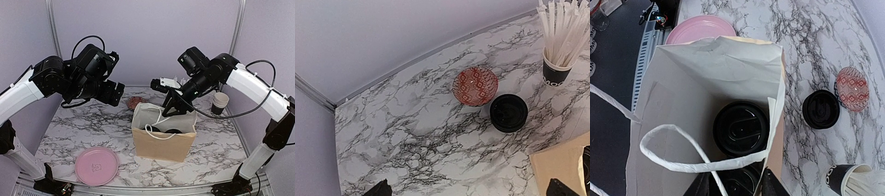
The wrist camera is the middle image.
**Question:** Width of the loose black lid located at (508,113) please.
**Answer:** 90 millimeters

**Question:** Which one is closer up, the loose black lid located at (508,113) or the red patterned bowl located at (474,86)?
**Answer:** the loose black lid

